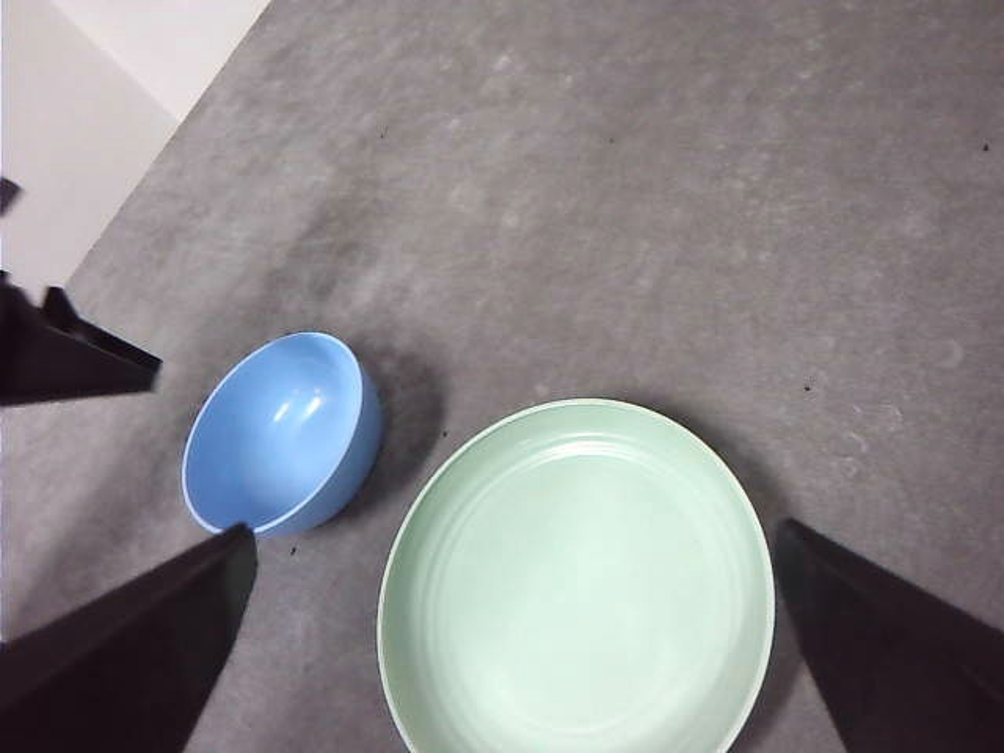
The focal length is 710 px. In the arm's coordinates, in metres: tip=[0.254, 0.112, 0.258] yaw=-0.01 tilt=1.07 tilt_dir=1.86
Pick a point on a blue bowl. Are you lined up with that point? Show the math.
Blue bowl: at (284, 440)
Going straight down, the gripper lands at: (776, 743)
Error right in the image ~ -0.286 m
Error up in the image ~ 0.201 m
Image right, in the arm's axes = (cos(yaw), sin(yaw)) = (cos(-0.01), sin(-0.01)) = (1.000, -0.010)
Image up, in the arm's axes = (-sin(yaw), cos(yaw)) = (0.010, 1.000)
Move = error right * image right + error up * image up = -0.286 * (1.000, -0.010) + 0.201 * (0.010, 1.000) = (-0.284, 0.204) m
Goal = tip + move = (0.254, 0.112) + (-0.284, 0.204) = (-0.030, 0.316) m
Distance to move = sqrt((-0.284)**2 + 0.204**2) = 0.350 m
Lined up (within 0.02 m)? 0.350 >= 0.02, so no
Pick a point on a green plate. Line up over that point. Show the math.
Green plate: at (576, 595)
Going straight down, the gripper lands at: (776, 743)
Error right in the image ~ -0.081 m
Error up in the image ~ 0.068 m
Image right, in the arm's axes = (cos(yaw), sin(yaw)) = (cos(-0.01), sin(-0.01)) = (1.000, -0.010)
Image up, in the arm's axes = (-sin(yaw), cos(yaw)) = (0.010, 1.000)
Move = error right * image right + error up * image up = -0.081 * (1.000, -0.010) + 0.068 * (0.010, 1.000) = (-0.080, 0.069) m
Goal = tip + move = (0.254, 0.112) + (-0.080, 0.069) = (0.174, 0.181) m
Distance to move = sqrt((-0.080)**2 + 0.069**2) = 0.106 m
Lined up to begin with (within 0.02 m)? 0.106 >= 0.02, so no
